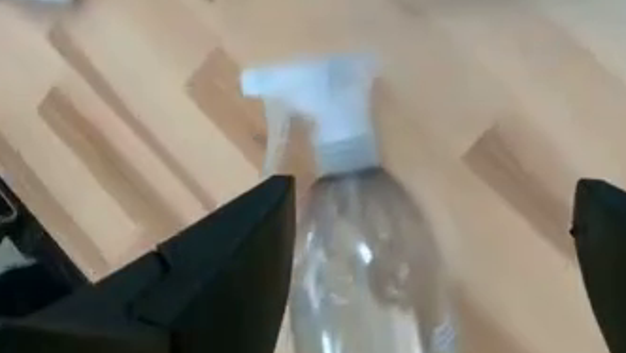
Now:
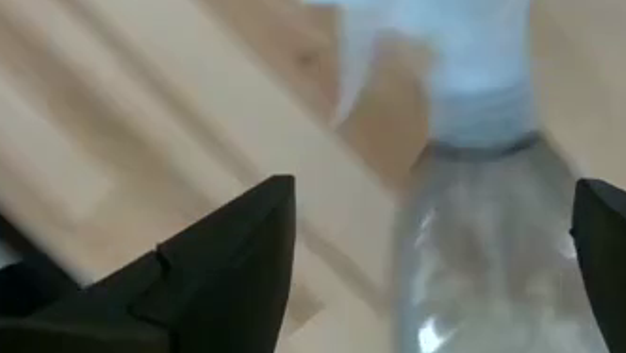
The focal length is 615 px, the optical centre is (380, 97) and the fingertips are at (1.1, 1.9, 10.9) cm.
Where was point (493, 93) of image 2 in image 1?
[349, 143]
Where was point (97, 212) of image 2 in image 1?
[127, 251]
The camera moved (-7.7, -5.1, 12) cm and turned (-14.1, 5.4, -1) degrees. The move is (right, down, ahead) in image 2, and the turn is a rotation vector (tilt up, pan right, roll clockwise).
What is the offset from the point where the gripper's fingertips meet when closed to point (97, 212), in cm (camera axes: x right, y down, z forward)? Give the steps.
In image 1: (127, 251)
Lens distortion: small
With the camera's turn undone = (127, 251) rotated by (14.1, -5.4, 1) degrees = (64, 95)
Disparity in y = 95 - 212 = -117 px
Pixels from centre = 95 - 97 = -2 px
Depth = (focal length * move down - pixels from centre * move ahead) / disparity = (615 * (-5.1) - (-2) * 12) / (-117) = (-3136.5 - (-24)) / (-117) = -3112.5 / (-117) = 26.6 cm
Right of the camera = (x - centre x) * depth / focal length = (97 - 380) * 26.6 / 615 = -12.2 cm
Down from the camera = (y - centre y) * depth / focal length = (212 - 97) * 26.6 / 615 = 5.0 cm
From the fingertips = (right, down, depth) - fingertips = (-12.2, 5.0, 26.6) - (1.1, 1.9, 10.9) = (-13.3, 3.1, 15.7) cm
Would the fingertips close on that exact spot? no
